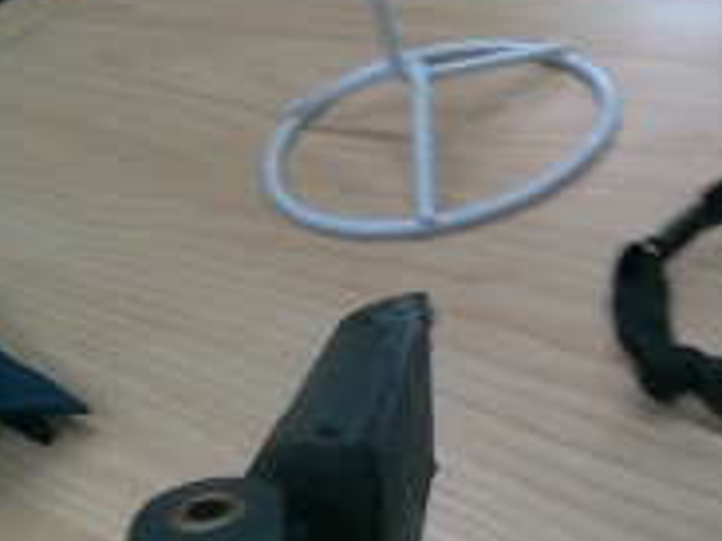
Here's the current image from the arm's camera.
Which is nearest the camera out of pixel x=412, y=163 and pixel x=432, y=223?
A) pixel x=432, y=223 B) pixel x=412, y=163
A)

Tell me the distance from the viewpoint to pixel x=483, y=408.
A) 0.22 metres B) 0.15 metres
A)

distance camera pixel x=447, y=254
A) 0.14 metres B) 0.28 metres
B)

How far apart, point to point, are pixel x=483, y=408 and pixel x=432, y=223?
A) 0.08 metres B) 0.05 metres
A)

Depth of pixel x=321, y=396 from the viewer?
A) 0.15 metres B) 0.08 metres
B)

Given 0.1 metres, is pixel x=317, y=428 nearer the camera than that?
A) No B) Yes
B)

